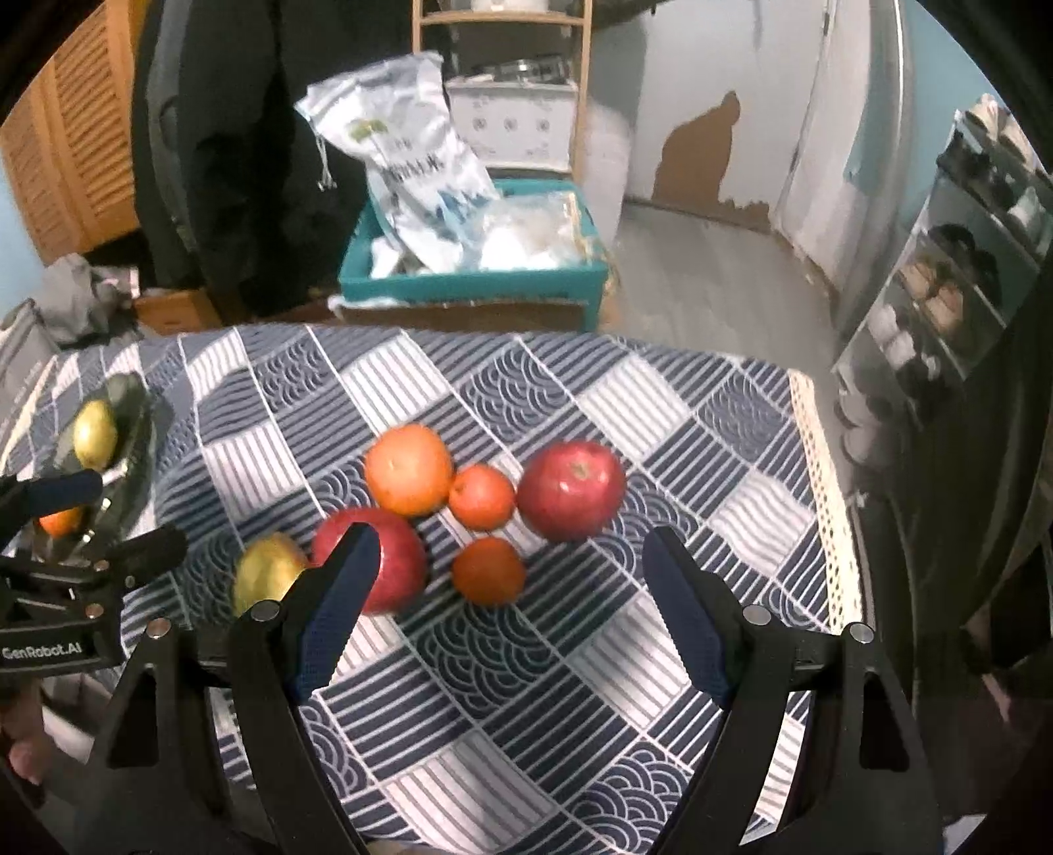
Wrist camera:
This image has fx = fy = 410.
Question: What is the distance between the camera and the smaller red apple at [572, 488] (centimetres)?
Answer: 24.6 cm.

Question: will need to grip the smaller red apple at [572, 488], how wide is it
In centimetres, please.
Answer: 7.0 cm.

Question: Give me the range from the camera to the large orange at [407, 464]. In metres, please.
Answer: 0.255 m.

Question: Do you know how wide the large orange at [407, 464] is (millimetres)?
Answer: 59 mm.

